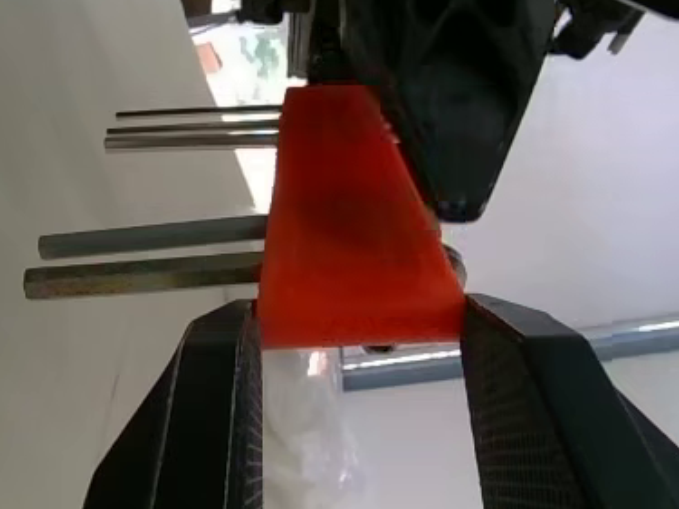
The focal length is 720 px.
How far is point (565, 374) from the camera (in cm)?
7.0
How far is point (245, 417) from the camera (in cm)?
7.2
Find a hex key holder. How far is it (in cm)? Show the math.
Pixel: (344, 234)
Edge pixels: (268, 217), (433, 217)
Size in pixels = 433 - 268 = 165 px
True size ~ 2.3 cm
Depth = focal length * true size / size in pixels = 720 * 2.3 / 165 = 10.0 cm
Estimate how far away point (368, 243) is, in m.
0.097
